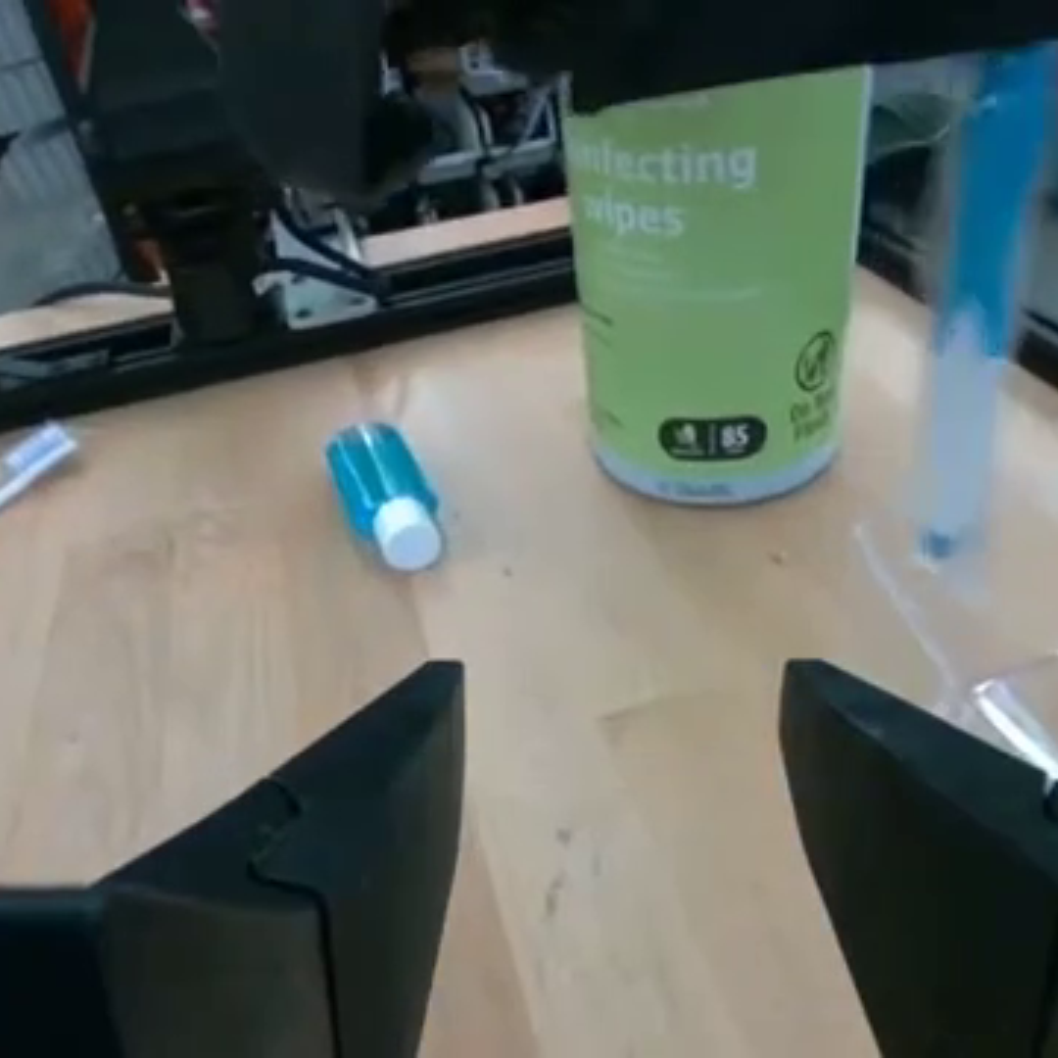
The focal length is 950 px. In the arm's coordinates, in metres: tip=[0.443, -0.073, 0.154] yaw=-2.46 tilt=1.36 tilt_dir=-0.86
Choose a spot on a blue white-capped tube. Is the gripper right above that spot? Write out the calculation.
Blue white-capped tube: at (380, 480)
Going straight down, the gripper lands: below the image
Offset right in the image ~ -0.089 m
Offset up in the image ~ 0.263 m
Image right, in the arm's axes = (cos(yaw), sin(yaw)) = (cos(-2.46), sin(-2.46)) = (-0.777, -0.630)
Image up, in the arm's axes = (-sin(yaw), cos(yaw)) = (0.630, -0.777)
Move = offset right * image right + offset up * image up = -0.089 * (-0.777, -0.630) + 0.263 * (0.630, -0.777) = (0.235, -0.148) m
Goal = tip + move = (0.443, -0.073) + (0.235, -0.148) = (0.678, -0.221) m
Length of the move = sqrt(0.235**2 + (-0.148)**2) = 0.278 m
Lined up (within 0.02 m)? 0.278 >= 0.02, so no
